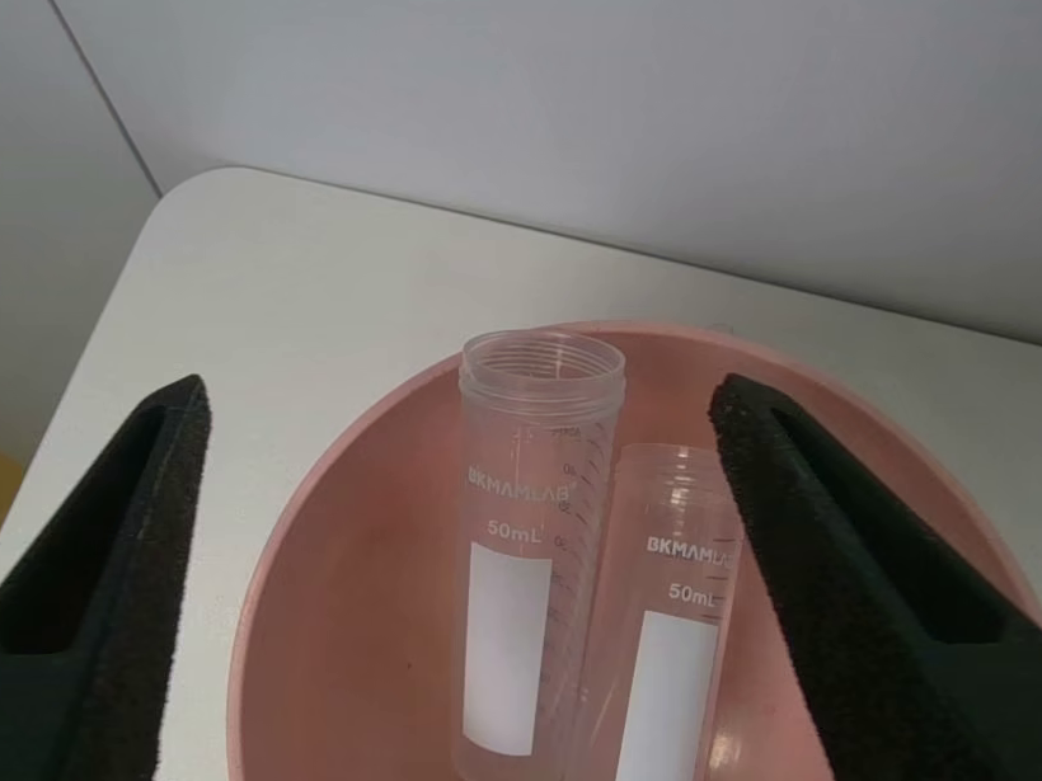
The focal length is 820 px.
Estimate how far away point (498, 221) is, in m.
0.271
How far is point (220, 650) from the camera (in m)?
0.234
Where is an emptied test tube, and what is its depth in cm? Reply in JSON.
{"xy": [637, 765], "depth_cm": 16.8}
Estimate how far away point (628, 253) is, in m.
0.262
